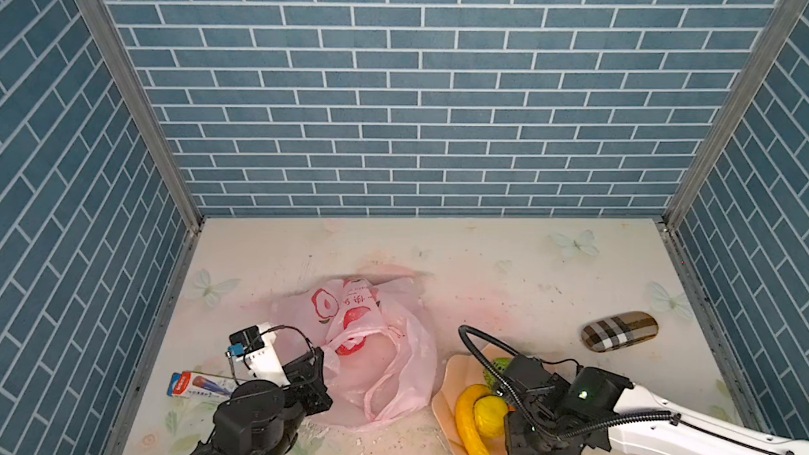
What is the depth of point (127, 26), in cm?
91.1
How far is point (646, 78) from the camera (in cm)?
99.1
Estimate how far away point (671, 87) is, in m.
1.002
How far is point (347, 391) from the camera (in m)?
0.943
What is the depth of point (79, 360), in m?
0.844
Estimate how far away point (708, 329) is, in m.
1.070
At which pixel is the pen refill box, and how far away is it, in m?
(179, 382), 0.941 m
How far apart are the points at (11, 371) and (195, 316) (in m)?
0.380
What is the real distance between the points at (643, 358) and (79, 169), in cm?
108.4
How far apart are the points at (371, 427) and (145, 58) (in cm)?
79.6
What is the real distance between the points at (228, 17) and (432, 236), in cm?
62.1
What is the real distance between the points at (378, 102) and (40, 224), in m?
0.620
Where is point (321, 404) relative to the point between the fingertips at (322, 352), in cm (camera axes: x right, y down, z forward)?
1.6, 5.2, -9.4
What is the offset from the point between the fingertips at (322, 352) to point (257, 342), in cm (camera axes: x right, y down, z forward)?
-6.3, -3.1, -10.5
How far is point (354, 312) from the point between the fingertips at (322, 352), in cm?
15.9
